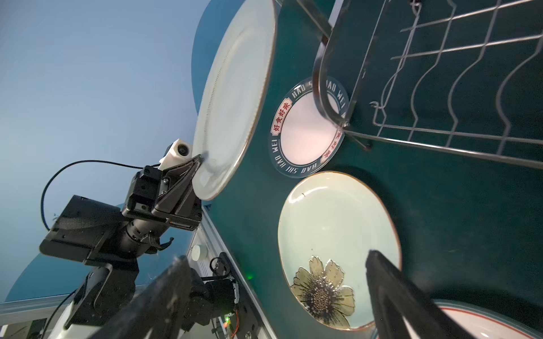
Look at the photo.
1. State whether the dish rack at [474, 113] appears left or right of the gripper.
right
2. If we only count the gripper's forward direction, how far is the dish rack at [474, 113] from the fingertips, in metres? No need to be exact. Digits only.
0.15
